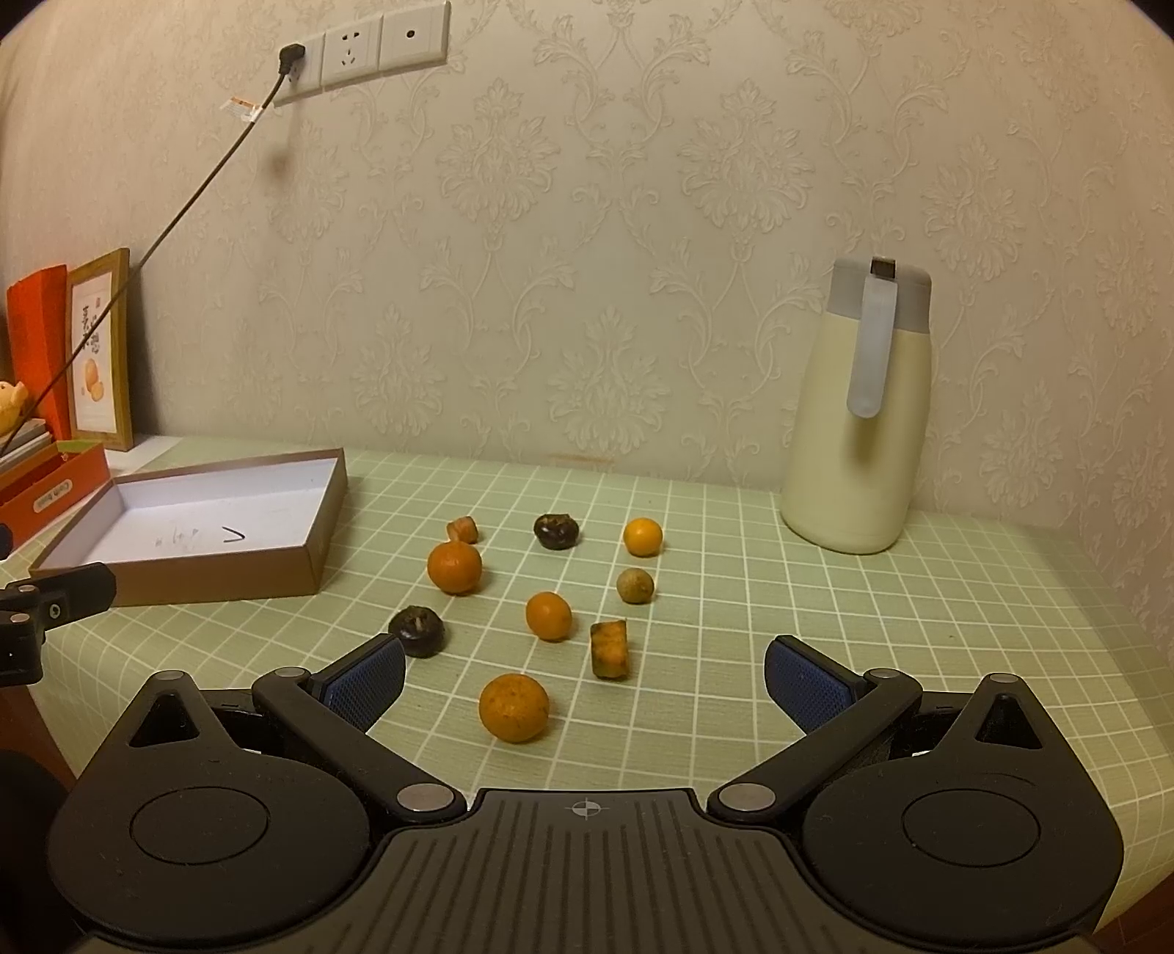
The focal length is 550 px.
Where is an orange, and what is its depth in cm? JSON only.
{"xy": [454, 564], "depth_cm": 40.7}
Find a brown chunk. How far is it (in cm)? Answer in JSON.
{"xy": [609, 637], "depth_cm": 34.0}
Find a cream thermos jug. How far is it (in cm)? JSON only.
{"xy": [862, 415], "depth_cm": 38.3}
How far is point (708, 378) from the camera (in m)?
0.580
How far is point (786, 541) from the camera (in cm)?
50.5
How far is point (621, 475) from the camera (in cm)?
62.0
